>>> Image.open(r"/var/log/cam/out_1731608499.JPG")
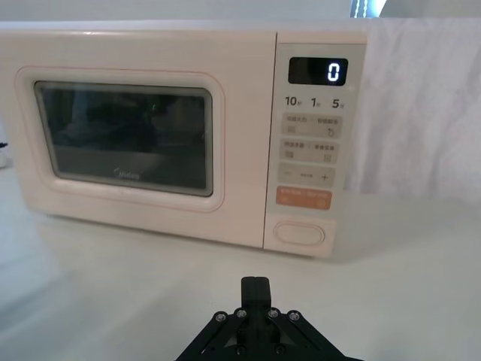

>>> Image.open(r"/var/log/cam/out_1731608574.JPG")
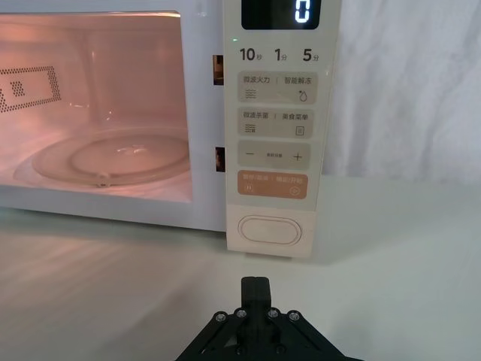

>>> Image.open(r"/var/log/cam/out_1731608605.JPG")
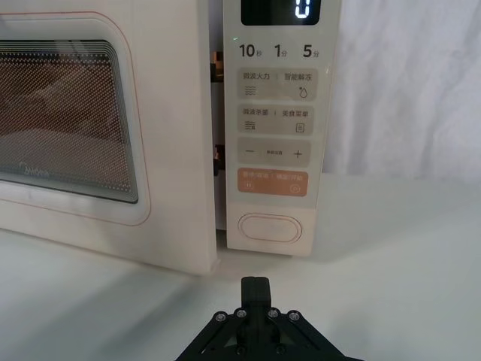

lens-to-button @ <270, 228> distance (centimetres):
26.8
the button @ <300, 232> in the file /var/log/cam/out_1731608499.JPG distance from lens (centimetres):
33.7
